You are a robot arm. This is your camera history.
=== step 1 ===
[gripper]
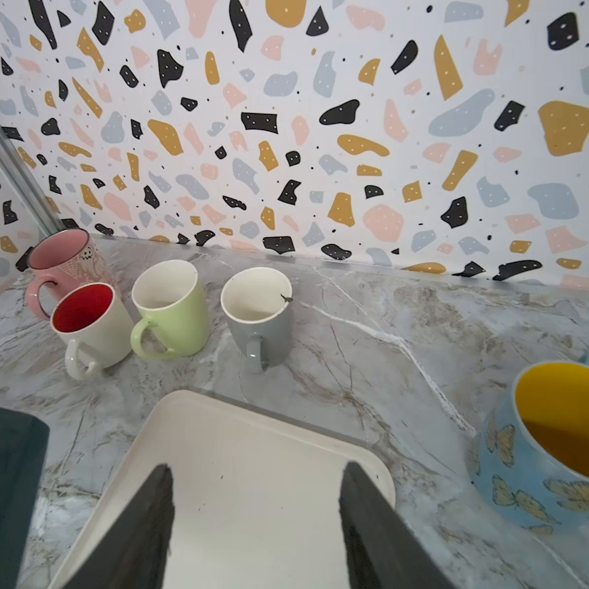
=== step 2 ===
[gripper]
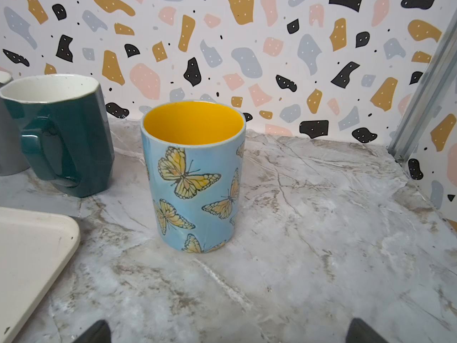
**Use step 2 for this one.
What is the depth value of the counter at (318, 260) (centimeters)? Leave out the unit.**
24.2

